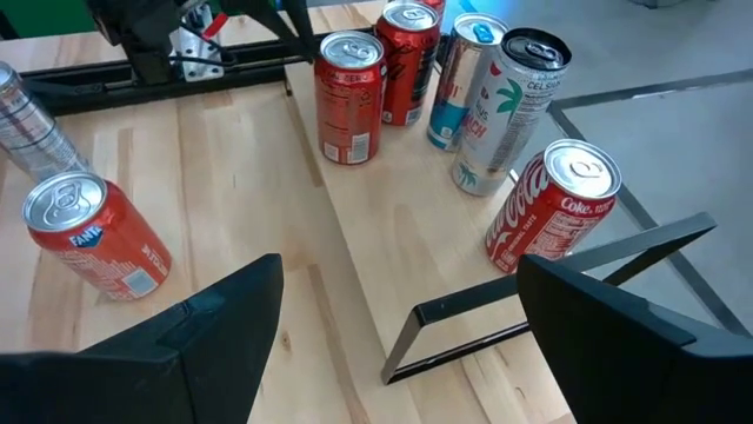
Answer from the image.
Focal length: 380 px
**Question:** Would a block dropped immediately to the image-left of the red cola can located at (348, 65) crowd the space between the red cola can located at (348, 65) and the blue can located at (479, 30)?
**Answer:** No.

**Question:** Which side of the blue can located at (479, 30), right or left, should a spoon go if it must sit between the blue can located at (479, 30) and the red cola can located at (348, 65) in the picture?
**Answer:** Left.

